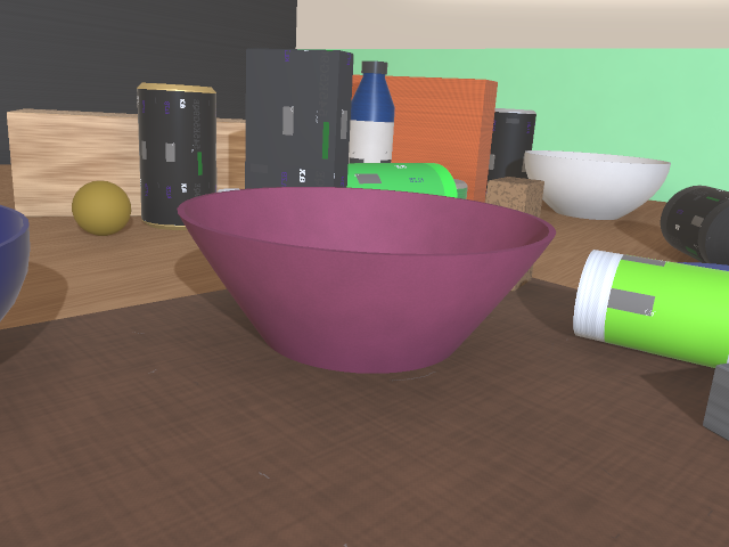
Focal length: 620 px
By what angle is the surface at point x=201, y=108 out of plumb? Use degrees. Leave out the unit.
0
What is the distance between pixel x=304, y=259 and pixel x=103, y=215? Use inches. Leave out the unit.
12.6
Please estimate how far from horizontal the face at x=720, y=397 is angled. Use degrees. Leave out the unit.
90
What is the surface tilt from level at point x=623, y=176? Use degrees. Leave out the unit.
78
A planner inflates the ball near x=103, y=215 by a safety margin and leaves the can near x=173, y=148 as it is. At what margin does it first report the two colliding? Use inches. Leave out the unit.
0.9
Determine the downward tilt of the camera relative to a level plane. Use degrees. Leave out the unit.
15
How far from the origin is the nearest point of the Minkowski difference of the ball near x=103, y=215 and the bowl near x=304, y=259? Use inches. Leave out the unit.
7.3
